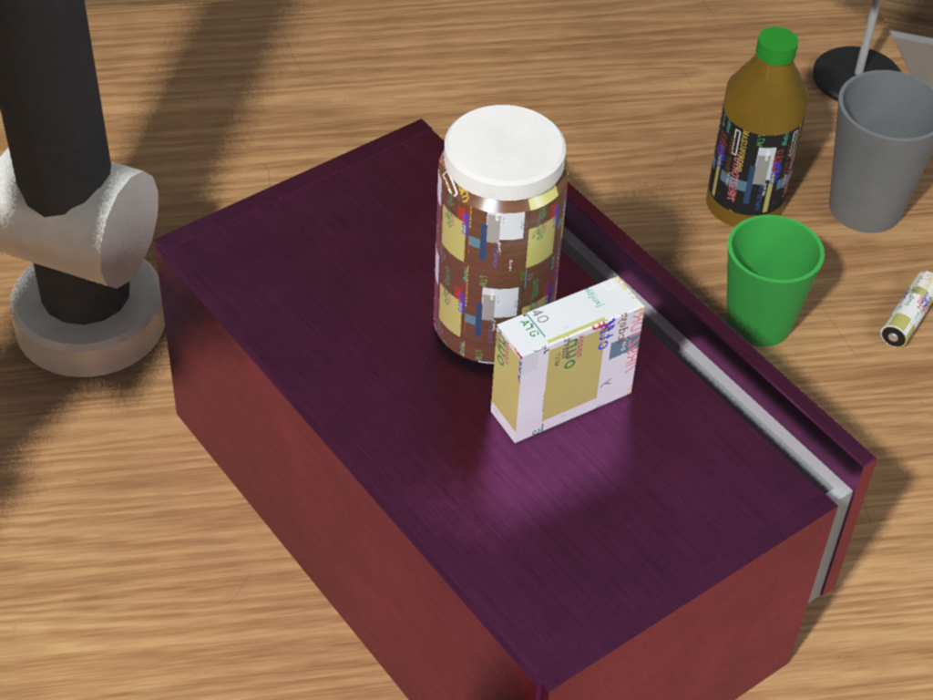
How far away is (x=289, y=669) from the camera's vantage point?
3.733ft

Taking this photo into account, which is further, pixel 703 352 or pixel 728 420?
pixel 703 352

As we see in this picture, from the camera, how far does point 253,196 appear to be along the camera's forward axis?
118.8 centimetres

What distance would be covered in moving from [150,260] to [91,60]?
26.7cm

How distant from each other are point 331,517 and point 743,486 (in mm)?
253

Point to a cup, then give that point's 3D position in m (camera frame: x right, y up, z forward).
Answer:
[774, 258], at (0.233, 0.069, 1.343)

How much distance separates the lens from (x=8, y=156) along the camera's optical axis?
4.009 feet

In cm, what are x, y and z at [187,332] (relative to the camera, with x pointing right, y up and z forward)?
(-18.4, 1.2, 117.3)

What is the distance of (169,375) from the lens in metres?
1.30

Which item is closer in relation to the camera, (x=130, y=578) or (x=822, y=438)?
(x=822, y=438)

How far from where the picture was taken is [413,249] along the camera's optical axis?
1.16 m

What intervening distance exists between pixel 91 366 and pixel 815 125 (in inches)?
25.46

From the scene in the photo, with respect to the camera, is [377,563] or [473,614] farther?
[377,563]

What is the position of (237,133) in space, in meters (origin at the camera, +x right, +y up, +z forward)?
(-0.191, 0.180, 1.483)

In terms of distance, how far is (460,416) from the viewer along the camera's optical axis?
41.96 inches

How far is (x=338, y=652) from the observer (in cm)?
114.8

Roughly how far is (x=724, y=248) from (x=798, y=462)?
0.34m

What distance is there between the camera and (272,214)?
3.862 feet
